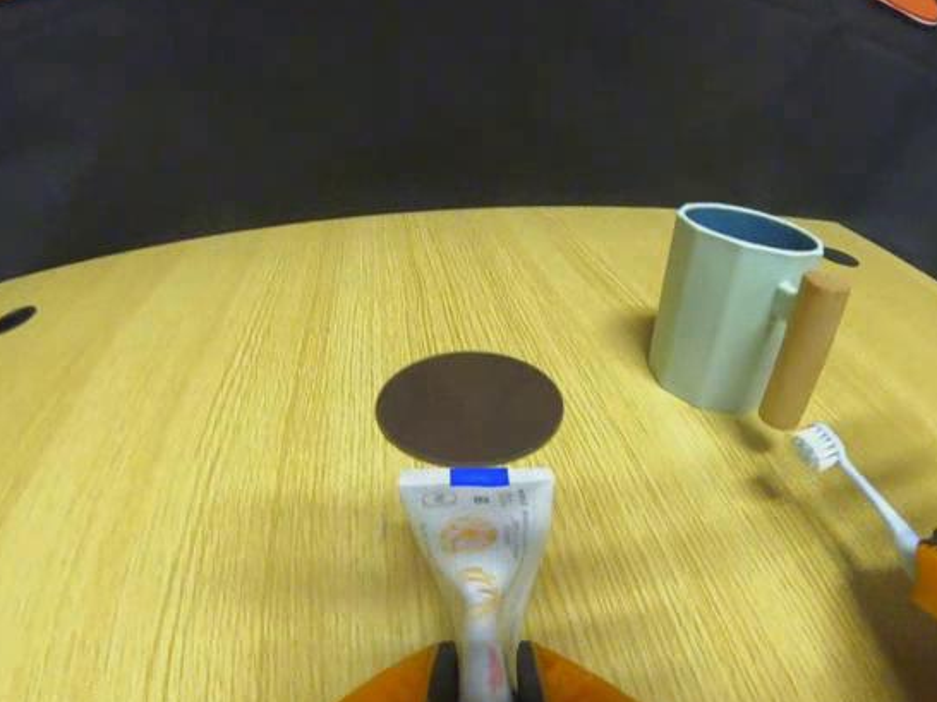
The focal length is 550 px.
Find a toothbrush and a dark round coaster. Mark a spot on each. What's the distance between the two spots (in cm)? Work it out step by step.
Toothbrush: at (821, 452), depth ≈ 19.7 cm
Dark round coaster: at (471, 409), depth ≈ 27.2 cm
Gap in the image plane ≈ 14.8 cm
Depth gap = 27.2 − 19.7 = 7.5 cm
Total distance = √(gap in the image plane² + depth gap²) = √(14.8² + 7.5²) = 16.6 cm
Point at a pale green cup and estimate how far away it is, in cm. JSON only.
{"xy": [745, 254], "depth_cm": 21.3}
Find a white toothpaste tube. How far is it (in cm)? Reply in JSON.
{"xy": [477, 507], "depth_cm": 16.1}
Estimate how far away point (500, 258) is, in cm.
42.6
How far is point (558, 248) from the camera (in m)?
0.447
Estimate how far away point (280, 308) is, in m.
0.351
